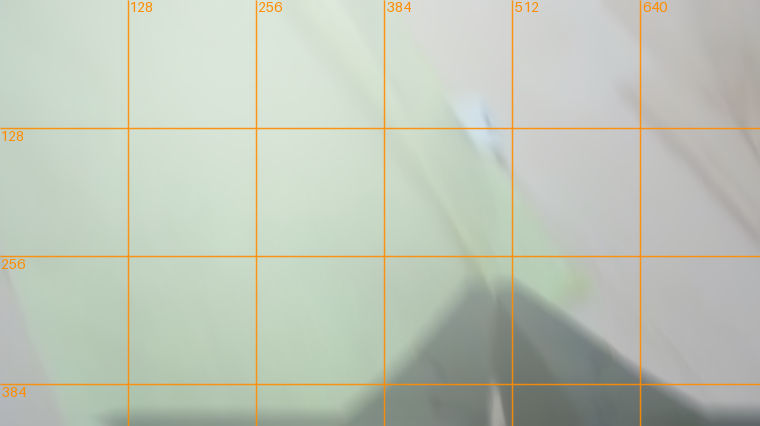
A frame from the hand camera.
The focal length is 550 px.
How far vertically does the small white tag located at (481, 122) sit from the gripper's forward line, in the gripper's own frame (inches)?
0.7 inches up
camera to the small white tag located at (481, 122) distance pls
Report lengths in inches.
7.4 inches
